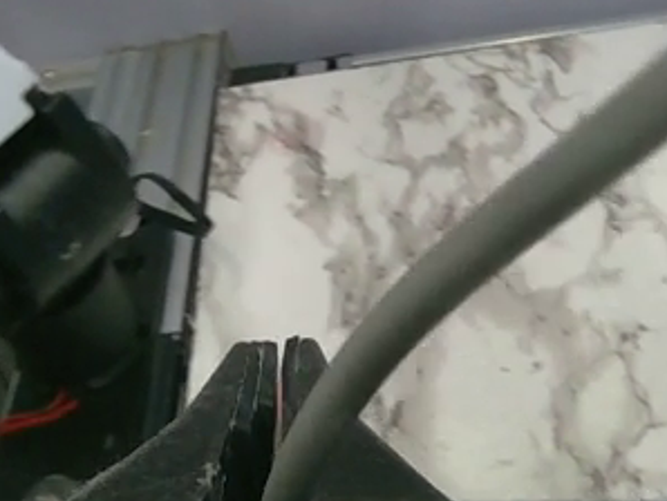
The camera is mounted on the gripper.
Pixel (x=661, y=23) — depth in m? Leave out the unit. 0.580
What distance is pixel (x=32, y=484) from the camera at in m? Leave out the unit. 0.404
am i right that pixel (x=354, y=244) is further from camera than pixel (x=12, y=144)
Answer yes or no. yes
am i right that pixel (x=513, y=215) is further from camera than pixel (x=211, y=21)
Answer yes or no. no
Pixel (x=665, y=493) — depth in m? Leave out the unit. 0.357
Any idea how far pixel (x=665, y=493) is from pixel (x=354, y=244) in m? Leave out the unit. 0.204
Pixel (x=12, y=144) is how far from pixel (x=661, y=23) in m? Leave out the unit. 0.430
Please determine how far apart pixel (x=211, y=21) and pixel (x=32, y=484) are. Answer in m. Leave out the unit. 0.373
